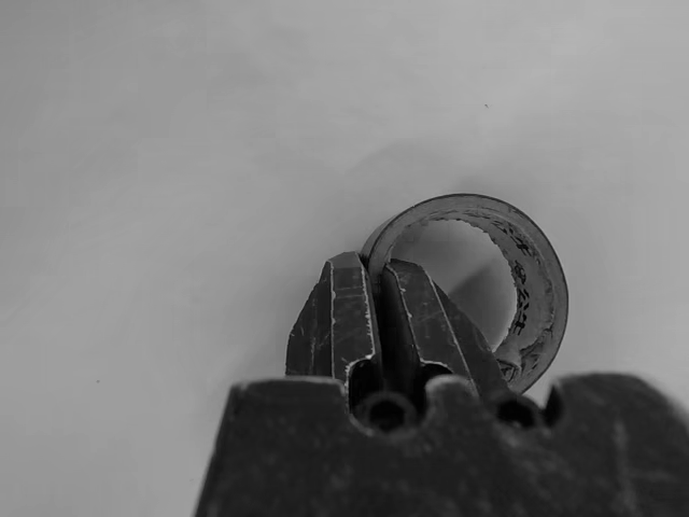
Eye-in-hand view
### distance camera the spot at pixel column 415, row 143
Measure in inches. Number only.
4.6

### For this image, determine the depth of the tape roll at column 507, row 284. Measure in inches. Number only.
4.5

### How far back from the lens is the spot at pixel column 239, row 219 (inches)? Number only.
4.4

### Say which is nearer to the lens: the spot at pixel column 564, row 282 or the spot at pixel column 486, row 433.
spot at pixel column 486, row 433

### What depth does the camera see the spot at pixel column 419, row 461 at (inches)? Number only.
2.0

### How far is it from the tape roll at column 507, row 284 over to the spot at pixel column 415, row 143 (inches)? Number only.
1.8

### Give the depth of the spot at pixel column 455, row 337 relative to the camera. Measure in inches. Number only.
2.7

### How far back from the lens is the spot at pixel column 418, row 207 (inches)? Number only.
4.5

